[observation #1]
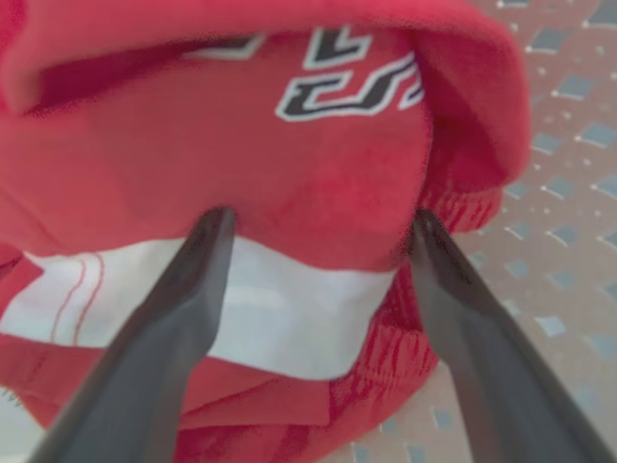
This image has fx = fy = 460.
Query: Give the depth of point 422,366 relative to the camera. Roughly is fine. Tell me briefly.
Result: Approximately 13 centimetres.
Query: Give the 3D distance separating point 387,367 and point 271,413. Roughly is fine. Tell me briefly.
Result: Best guess: 3 centimetres.
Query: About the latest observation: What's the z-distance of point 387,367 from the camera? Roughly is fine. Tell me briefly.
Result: Looks like 12 centimetres.
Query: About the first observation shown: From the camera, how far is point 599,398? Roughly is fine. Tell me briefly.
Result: The depth is 9 centimetres.
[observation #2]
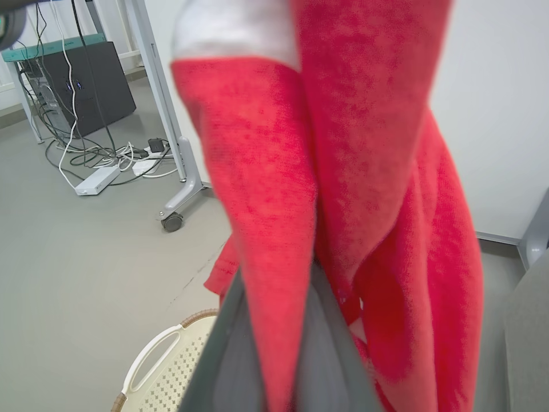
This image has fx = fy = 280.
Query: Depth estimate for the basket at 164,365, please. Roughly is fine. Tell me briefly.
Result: About 44 centimetres from the camera.
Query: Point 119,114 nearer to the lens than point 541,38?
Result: nope
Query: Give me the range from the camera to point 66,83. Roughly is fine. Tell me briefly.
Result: It's about 150 centimetres away.
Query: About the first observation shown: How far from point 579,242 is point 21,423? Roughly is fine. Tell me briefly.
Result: About 18 centimetres.
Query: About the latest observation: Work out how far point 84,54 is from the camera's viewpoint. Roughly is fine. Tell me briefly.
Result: Its depth is about 158 centimetres.
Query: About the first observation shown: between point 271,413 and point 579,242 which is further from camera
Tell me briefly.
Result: I'd go with point 271,413.
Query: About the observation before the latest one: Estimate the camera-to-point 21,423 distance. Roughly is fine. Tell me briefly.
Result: Point 21,423 sits about 16 centimetres away.
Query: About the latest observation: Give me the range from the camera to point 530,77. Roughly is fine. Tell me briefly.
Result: Around 44 centimetres.
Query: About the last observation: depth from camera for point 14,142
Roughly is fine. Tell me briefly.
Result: About 177 centimetres.
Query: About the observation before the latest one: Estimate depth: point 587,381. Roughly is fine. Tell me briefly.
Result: The camera is 10 centimetres from point 587,381.
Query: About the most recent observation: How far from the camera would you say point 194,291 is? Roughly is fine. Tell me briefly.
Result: Looks like 69 centimetres.
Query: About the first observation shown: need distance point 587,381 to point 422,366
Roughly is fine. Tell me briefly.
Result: It comes to 4 centimetres.
